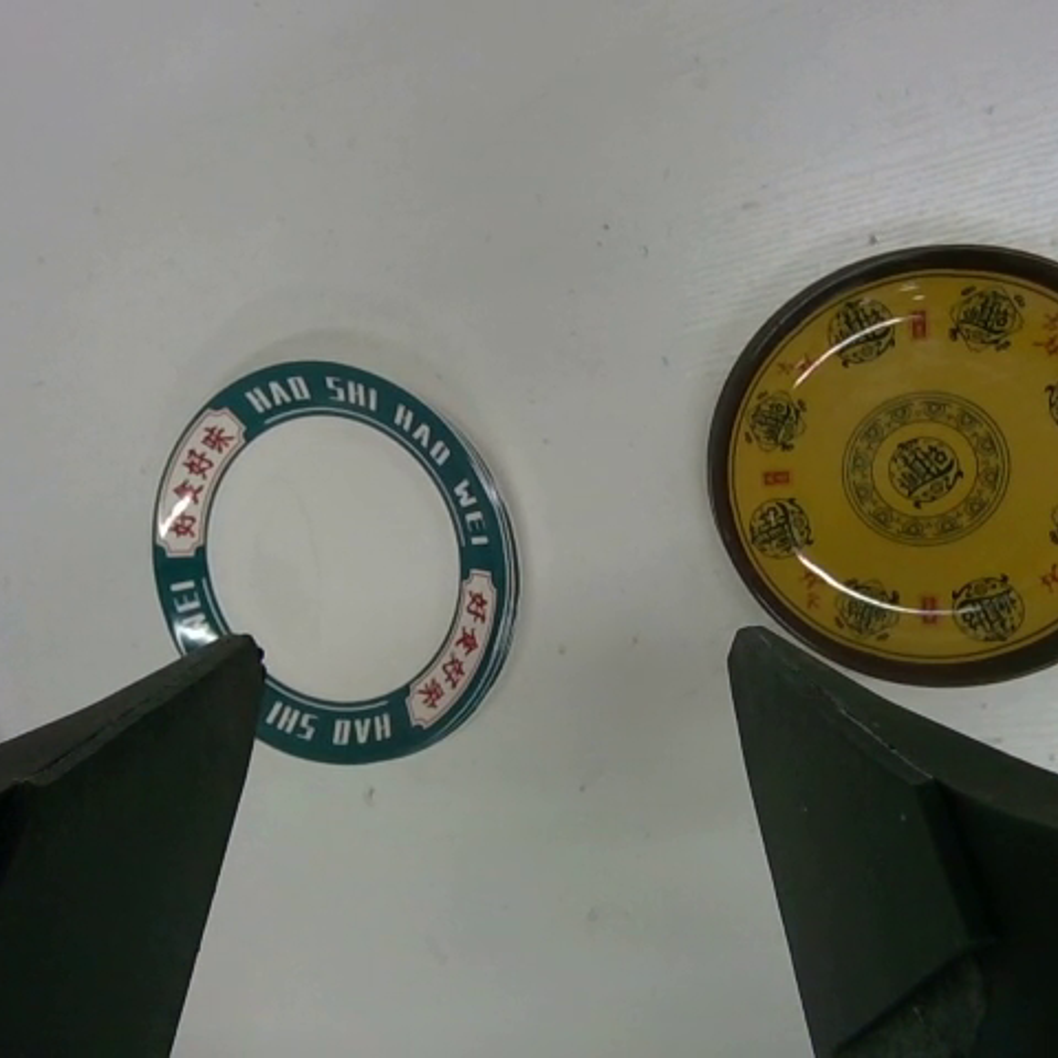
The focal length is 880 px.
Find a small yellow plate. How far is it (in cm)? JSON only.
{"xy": [953, 452], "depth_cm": 30.5}
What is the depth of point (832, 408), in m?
0.317
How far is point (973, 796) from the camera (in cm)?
7.6
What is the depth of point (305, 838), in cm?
43.8
